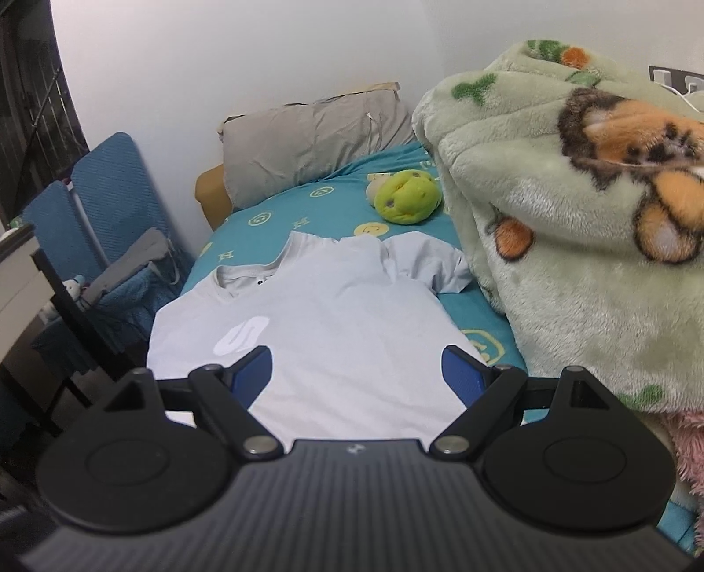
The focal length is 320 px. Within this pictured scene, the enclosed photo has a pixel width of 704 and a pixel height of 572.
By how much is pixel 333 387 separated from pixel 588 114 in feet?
1.143

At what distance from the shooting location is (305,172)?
1.061m

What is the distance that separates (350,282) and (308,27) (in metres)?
1.143

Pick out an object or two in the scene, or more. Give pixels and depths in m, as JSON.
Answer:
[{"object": "pale grey T-shirt", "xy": [335, 326], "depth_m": 0.410}, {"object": "thick green fleece blanket", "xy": [572, 229], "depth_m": 0.187}, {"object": "teal bedsheet", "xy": [299, 211], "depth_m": 0.886}, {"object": "green plush toy", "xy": [407, 196], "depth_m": 0.630}, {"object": "grey pillow", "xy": [317, 132], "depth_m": 1.030}]

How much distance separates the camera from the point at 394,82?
1.117m

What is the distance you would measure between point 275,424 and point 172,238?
4.119 ft

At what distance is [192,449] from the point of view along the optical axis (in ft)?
0.163

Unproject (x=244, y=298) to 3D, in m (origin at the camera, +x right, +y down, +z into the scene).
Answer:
(-0.189, 0.046, 0.530)

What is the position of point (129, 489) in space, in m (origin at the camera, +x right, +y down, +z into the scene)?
(-0.038, 0.036, 0.035)

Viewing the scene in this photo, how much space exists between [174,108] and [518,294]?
137.0 cm

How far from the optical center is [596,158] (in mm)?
186

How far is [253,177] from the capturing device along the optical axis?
1.061 meters

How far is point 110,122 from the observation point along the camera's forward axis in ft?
3.293

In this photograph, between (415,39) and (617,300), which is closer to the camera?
(617,300)

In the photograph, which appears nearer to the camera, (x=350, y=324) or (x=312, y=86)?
(x=350, y=324)

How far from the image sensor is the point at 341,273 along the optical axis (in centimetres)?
49.0

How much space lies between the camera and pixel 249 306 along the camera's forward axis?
19.69 inches
